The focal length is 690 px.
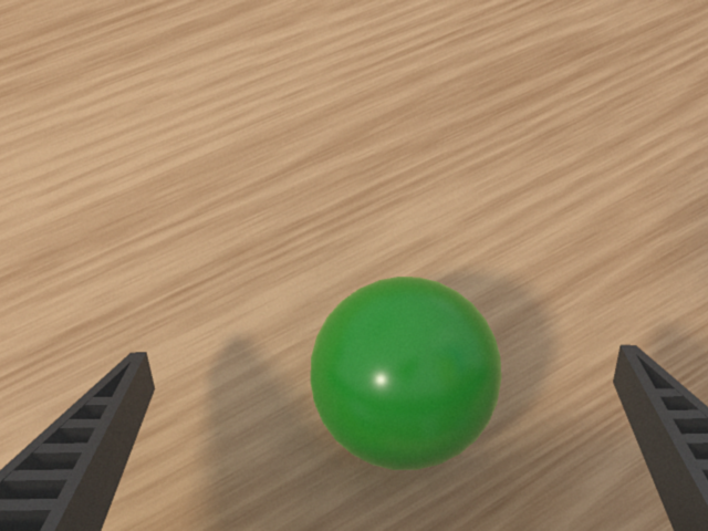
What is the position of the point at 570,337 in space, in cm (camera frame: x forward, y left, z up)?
(18.3, -5.8, -1.9)

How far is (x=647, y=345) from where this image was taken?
7.25 inches

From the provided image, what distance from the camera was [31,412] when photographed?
6.65 inches

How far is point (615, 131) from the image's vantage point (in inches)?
8.09

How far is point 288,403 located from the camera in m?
0.173

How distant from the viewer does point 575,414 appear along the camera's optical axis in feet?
0.580

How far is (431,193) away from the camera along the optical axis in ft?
0.639

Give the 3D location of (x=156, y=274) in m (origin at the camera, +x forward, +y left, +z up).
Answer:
(0.182, 0.051, -0.002)

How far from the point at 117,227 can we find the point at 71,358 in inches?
1.41

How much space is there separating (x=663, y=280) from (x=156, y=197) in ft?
0.464

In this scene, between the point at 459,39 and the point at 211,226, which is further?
the point at 459,39

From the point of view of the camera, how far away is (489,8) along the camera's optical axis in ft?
0.713

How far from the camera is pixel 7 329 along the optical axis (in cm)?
17.5

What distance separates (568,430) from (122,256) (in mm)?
123

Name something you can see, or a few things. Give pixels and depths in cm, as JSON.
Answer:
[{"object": "ball", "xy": [405, 373], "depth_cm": 13.5}]
